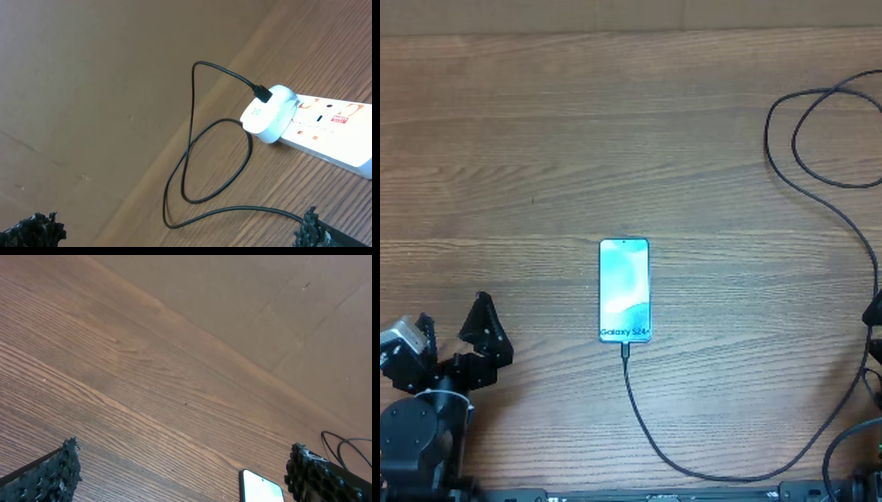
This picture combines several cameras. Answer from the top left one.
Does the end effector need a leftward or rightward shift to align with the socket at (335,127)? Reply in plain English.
Right!
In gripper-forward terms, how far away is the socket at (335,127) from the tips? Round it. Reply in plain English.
About 16 centimetres.
